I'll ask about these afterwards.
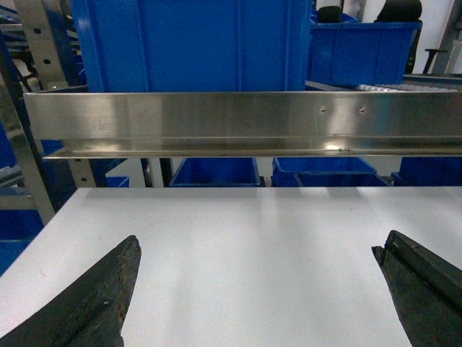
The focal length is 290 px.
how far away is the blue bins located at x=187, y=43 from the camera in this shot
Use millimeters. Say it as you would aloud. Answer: Four hundred six millimetres.
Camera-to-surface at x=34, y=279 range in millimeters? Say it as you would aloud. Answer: Three hundred fifty-six millimetres.
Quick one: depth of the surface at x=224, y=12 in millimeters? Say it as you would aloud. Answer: Three hundred eighty-nine millimetres.
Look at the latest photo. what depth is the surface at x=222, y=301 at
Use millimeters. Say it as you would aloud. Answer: Three hundred thirty-one millimetres.
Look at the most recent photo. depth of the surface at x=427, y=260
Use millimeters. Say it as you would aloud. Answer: Eighty-two millimetres.
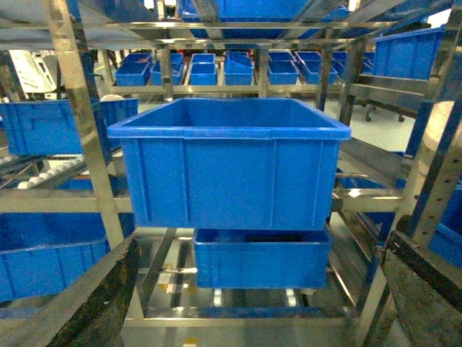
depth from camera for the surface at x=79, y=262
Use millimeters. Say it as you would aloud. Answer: Eight hundred sixty-five millimetres.
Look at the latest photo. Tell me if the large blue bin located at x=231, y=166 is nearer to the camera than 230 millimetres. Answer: Nope.
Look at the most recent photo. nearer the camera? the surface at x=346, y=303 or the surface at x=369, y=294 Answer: The surface at x=369, y=294.
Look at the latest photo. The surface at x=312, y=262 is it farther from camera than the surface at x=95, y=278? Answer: Yep.
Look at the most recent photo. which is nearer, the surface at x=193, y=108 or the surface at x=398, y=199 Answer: The surface at x=398, y=199.
